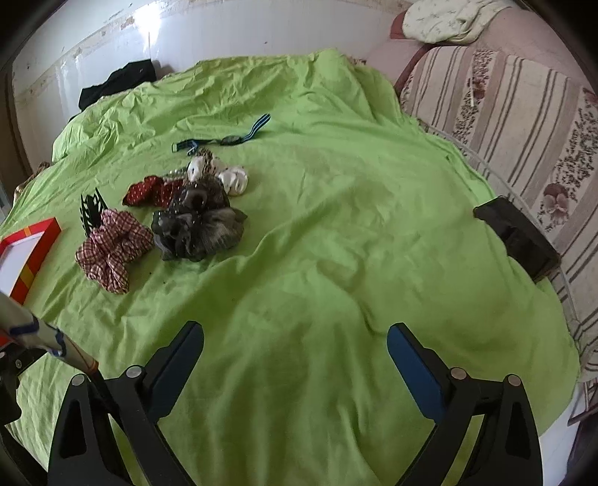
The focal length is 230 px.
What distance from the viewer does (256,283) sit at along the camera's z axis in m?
0.19

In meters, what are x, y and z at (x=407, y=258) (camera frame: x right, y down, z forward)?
(0.108, 0.001, 0.202)

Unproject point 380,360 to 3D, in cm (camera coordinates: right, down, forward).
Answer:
(5.6, 6.8, 13.4)

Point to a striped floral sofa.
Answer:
(504, 112)

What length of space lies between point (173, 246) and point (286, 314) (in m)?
0.12

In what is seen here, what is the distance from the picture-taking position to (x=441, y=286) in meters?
0.17

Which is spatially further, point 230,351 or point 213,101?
point 213,101

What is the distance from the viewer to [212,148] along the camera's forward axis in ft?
1.32

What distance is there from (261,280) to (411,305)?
4.89 inches

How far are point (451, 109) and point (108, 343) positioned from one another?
25.78 inches

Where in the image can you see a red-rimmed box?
[35,250]

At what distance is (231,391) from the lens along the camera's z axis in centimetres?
12.0

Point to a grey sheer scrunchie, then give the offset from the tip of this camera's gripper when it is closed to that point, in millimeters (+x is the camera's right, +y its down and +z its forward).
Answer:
(198, 228), offset (-85, -62, 55)

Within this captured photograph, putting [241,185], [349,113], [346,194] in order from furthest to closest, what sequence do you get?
[349,113], [241,185], [346,194]

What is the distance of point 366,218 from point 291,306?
0.13m

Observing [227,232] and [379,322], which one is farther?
[227,232]

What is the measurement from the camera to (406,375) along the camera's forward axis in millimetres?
82

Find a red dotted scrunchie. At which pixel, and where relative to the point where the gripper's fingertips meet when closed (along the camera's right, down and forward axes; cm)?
[153,192], offset (-18.9, -12.3, 12.4)

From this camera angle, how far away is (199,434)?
0.10 metres

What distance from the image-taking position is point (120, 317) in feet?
0.51

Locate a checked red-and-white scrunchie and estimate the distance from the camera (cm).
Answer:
(112, 248), 17.5 cm

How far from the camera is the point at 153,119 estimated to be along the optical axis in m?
0.43

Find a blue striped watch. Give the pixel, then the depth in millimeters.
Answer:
[228,139], 422 millimeters
